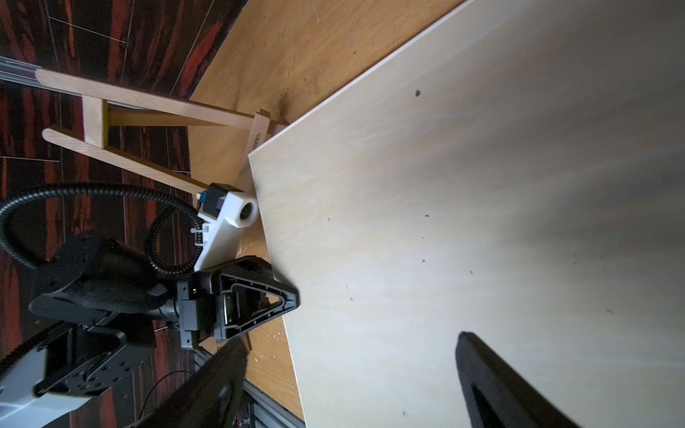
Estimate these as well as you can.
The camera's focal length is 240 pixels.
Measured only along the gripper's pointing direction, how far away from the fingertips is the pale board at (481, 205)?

About 3.4 inches

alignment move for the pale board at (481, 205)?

Right 3.5 inches, up 0.8 inches

